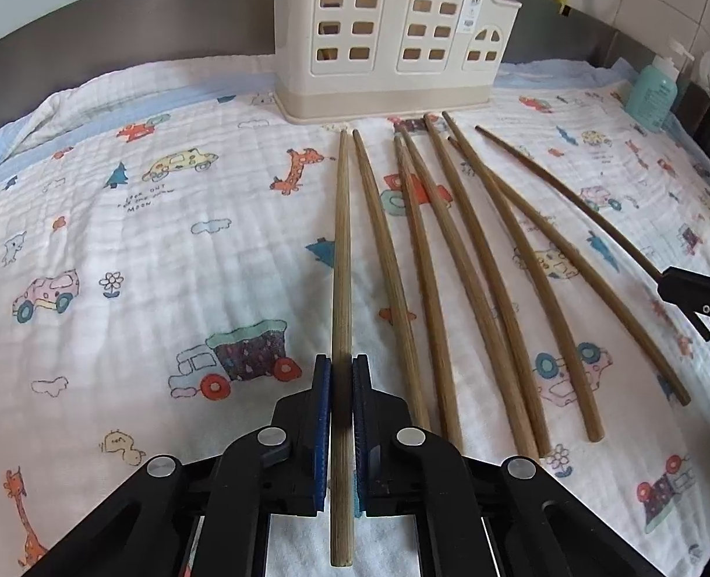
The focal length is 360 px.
Distance of the surface at (x=356, y=206) relative to the surface at (x=107, y=93)? -> 24.2 centimeters
Which of the surface at (x=440, y=37) and the surface at (x=348, y=260) is the camera farther from? -> the surface at (x=440, y=37)
How far is the surface at (x=440, y=37) from the surface at (x=135, y=13)? -> 25.3 centimeters
The surface at (x=79, y=178) — depth? -> 18.4 centimeters
